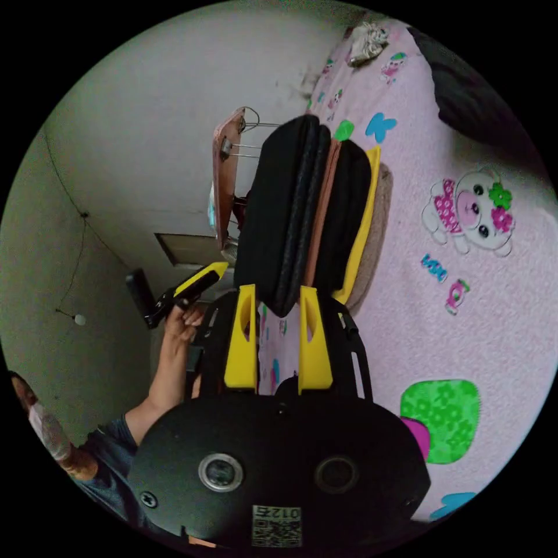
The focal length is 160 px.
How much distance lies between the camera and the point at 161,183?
1.040 m

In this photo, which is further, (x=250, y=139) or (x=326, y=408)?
(x=250, y=139)

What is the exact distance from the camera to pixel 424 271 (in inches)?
6.24

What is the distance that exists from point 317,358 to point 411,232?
0.230m

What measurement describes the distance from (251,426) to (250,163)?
136.8 cm

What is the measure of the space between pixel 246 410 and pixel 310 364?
0.113 feet

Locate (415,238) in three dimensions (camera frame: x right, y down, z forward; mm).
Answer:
(190, -63, 172)

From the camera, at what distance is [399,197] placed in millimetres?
196

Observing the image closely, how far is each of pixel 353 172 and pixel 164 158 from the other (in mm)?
1431

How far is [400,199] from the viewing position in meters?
0.195

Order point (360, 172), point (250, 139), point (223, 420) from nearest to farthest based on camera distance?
1. point (223, 420)
2. point (360, 172)
3. point (250, 139)

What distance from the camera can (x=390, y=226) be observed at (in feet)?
0.701

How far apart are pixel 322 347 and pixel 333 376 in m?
0.016

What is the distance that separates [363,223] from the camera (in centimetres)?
18.9

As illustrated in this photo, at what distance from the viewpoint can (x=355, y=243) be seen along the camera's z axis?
197mm

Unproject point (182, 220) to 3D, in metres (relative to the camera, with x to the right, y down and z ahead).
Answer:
(-1.034, -0.685, 1.507)

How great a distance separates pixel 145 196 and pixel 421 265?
1.931 m

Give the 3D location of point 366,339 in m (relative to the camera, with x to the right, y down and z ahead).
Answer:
(0.148, 0.093, 0.242)

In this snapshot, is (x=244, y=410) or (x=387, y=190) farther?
(x=387, y=190)

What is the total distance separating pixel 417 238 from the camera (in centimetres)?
17.0

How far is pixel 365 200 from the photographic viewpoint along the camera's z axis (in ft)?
0.601

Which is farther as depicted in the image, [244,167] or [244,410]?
[244,167]

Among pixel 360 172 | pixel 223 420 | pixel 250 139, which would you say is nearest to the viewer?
pixel 223 420
